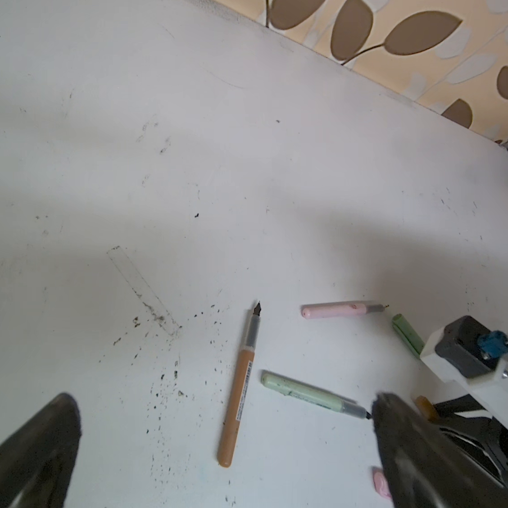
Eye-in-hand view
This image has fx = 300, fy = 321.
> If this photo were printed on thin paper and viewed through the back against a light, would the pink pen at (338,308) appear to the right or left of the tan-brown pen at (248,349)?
Left
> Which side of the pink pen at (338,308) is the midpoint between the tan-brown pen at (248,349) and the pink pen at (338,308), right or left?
Left
